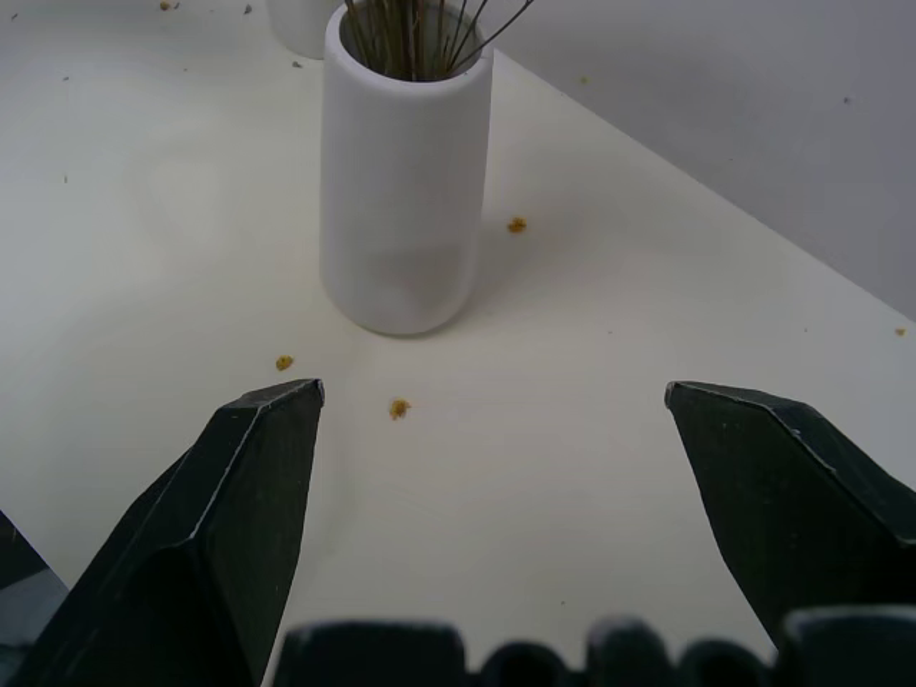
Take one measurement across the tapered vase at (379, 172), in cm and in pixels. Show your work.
Real span ≈ 7.0 cm
Edges: (320, 169), (485, 178)
Span in the image = √((485 - 320)² + (178 - 169)²) = 165 px
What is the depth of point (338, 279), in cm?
26.8
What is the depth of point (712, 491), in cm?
8.9
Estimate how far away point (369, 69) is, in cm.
20.8
